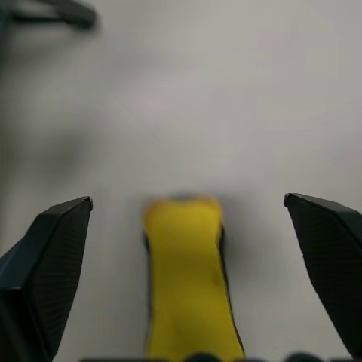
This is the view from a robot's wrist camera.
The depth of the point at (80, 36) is 17 cm.
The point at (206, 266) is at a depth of 13 cm.
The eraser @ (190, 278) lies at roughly 13 cm from the camera.
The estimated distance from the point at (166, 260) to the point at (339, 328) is 7 cm.
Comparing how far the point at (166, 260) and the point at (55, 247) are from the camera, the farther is the point at (166, 260).
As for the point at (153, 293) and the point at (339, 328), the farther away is the point at (153, 293).
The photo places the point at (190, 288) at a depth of 12 cm.
